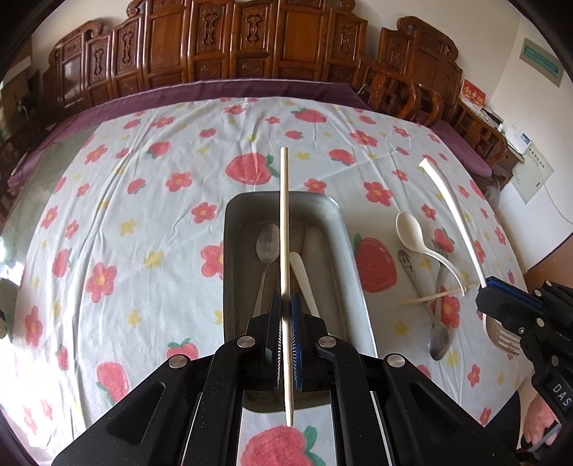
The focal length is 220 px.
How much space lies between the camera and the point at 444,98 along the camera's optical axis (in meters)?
0.960

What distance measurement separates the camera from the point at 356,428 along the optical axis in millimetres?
40

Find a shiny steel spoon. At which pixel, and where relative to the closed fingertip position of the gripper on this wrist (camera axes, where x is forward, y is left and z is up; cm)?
(267, 247), offset (11.2, 2.1, 3.1)

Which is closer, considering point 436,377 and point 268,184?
point 436,377

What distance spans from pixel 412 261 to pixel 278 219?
0.646ft

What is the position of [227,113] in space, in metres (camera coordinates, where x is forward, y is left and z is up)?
(0.424, 0.132, 0.295)

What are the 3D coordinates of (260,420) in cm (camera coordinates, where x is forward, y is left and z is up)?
(16.0, 2.4, -16.9)

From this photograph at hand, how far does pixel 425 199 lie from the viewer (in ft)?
1.162

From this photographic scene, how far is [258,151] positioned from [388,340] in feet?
1.133

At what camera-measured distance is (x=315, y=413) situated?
169mm

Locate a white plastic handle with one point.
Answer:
(303, 276)

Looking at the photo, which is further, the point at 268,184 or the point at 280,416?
the point at 268,184

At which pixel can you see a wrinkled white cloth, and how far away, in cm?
(143,215), 26.1 cm

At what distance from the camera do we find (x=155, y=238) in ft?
0.807

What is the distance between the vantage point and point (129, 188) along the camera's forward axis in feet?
0.933

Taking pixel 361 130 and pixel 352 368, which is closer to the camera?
pixel 352 368

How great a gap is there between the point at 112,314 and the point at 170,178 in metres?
0.218

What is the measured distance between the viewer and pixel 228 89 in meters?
0.761

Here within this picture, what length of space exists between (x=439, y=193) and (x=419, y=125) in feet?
1.260

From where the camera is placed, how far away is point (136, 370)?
0.533 ft

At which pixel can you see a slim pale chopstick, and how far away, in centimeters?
(285, 229), 14.6 centimeters

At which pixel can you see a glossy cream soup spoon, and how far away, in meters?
(412, 229), 0.292 meters

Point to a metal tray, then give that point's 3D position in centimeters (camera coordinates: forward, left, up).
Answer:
[353, 272], at (19.9, -6.3, -2.7)
